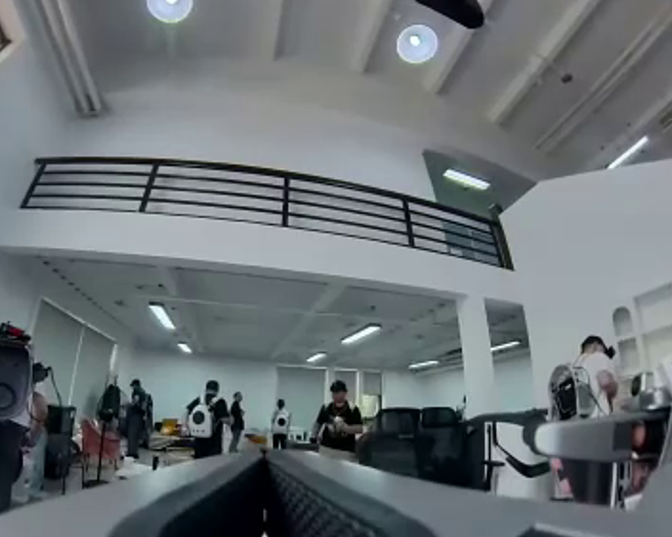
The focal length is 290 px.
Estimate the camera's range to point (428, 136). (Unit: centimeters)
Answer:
It's about 454.1 cm away.
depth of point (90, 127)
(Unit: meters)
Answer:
The depth is 2.838 m.
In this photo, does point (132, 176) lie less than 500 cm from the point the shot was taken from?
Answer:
Yes.
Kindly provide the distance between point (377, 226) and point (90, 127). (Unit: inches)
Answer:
roughly 158.1 in
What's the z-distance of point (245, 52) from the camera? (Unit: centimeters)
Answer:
About 394.9 cm.
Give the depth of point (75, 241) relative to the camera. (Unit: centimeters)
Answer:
199.9 cm, roughly.
